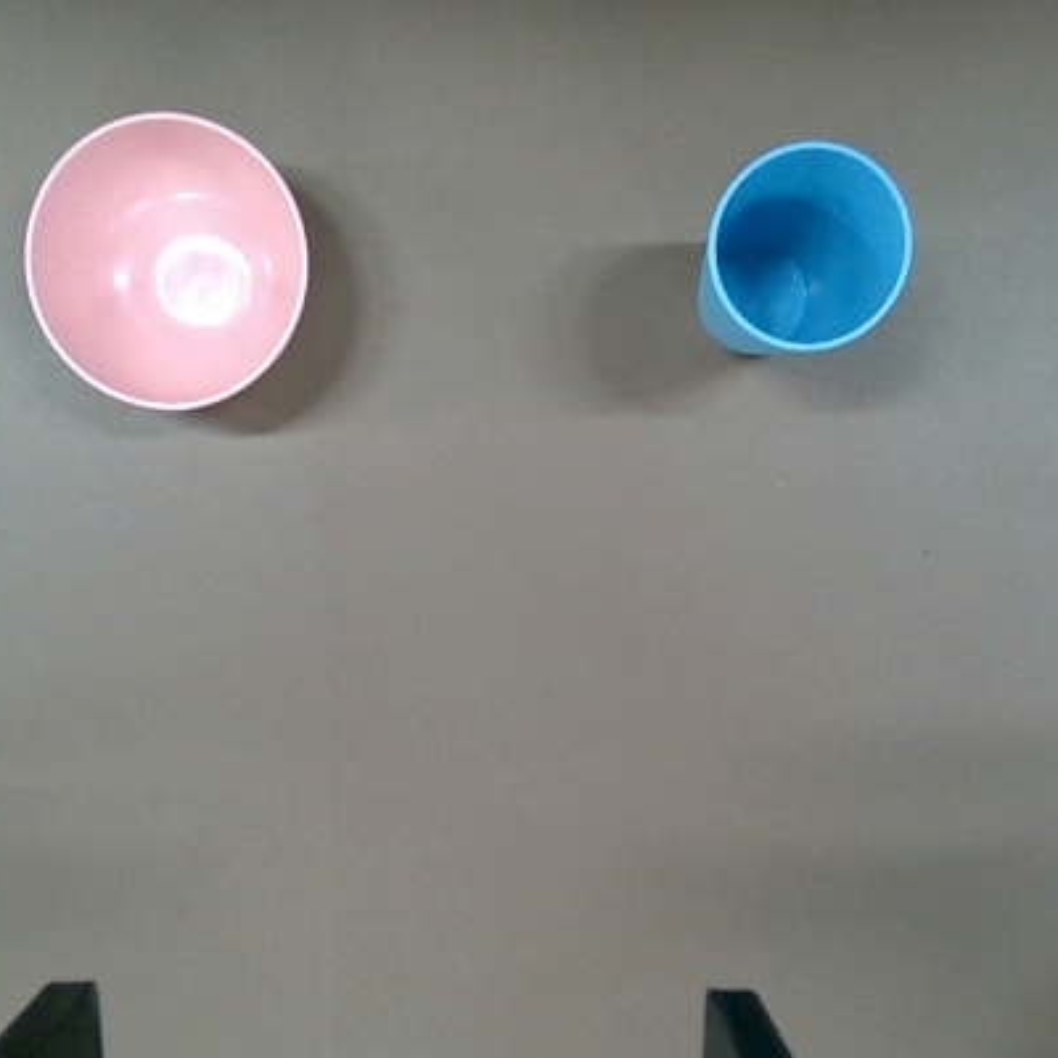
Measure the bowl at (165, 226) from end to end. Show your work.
True span ~ 13.5 cm
Edges: (166, 115), (166, 408)
Apparent span = 408 - 115 = 293 px
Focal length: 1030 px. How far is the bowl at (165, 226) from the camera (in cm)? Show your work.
Distance = focal length * true span / apparent span = 1030 * 13.5 / 293 = 47.5 cm
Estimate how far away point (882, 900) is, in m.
0.560
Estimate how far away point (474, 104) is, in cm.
51.5
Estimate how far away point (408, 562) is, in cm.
54.6
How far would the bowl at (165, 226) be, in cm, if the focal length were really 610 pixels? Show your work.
Distance = focal length * true span / apparent span = 610 * 13.5 / 293 = 28.1 cm
